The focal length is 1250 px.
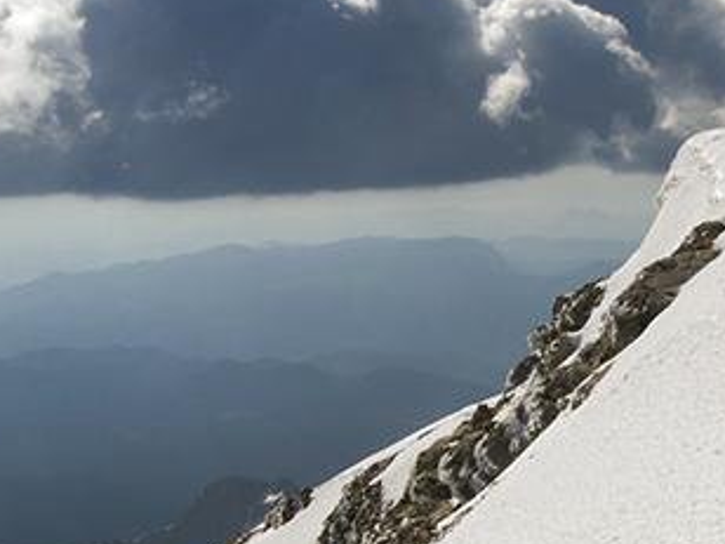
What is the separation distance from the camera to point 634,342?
1518 inches

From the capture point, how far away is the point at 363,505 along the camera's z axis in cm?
5826

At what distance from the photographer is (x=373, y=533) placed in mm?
53524

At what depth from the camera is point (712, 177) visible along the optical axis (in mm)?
58008

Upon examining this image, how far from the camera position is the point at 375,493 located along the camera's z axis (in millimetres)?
57516

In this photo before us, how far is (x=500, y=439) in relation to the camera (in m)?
45.1

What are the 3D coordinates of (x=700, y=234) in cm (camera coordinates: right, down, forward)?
(1302, -142, 4718)

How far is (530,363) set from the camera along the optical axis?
54700 millimetres

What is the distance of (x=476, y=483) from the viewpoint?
1781 inches

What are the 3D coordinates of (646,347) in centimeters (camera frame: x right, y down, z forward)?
(806, 213, 3458)

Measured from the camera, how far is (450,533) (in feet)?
113
